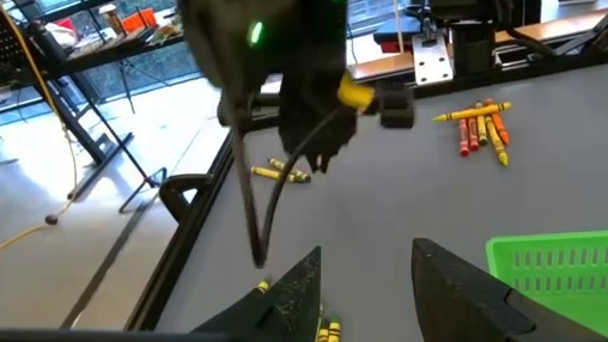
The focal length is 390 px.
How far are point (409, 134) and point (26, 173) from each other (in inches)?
136.06

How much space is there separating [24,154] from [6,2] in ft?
6.608

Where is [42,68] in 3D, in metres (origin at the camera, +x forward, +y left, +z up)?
(1.953, 1.266, 0.494)

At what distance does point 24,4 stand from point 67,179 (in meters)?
1.283

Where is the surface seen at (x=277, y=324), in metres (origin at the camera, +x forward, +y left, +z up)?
(0.061, 0.004, -0.025)

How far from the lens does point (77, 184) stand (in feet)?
8.730

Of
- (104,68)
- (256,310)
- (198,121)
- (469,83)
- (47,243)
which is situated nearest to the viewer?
(256,310)

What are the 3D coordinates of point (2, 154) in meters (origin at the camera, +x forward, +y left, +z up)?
(3.510, 2.640, 0.138)

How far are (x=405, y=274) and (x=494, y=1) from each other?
13.70 inches

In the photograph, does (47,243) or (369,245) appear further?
(47,243)

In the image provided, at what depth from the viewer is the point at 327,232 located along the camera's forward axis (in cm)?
40.5

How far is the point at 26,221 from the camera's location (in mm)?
2497

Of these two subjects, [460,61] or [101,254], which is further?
[101,254]

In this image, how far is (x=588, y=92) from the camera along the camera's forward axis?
0.448m

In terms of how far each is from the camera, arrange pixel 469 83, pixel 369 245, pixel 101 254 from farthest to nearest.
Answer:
pixel 101 254, pixel 469 83, pixel 369 245

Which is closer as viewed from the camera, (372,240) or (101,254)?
(372,240)

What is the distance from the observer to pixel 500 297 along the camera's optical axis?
67 millimetres

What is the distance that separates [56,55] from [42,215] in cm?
111.0

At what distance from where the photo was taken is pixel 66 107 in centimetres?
242.2

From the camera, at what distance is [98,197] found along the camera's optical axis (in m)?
2.451

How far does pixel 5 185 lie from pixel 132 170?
1.244 meters

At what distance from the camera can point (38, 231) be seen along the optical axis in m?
2.353

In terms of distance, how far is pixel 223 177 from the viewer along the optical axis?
21.53 inches
